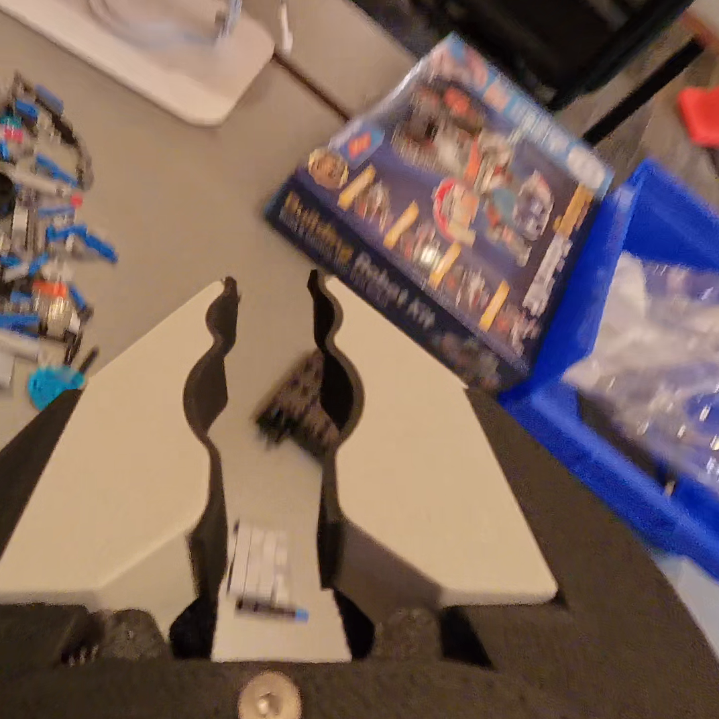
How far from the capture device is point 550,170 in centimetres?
53.7

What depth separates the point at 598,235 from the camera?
50.0cm

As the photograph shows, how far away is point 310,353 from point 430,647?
0.995 ft

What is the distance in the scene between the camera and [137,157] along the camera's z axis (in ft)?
1.243

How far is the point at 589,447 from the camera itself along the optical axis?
0.409 meters

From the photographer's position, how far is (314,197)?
1.230 ft

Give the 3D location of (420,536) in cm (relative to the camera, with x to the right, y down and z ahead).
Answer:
(0.7, 2.2, 7.2)

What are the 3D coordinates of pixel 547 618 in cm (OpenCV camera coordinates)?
(2.0, 2.9, 6.7)

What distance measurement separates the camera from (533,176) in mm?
516

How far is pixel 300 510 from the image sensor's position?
13.21 inches

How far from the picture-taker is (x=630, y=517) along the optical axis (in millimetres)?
444

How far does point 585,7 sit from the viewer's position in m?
1.210

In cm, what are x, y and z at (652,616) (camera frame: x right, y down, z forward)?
(3.2, 2.9, 6.9)
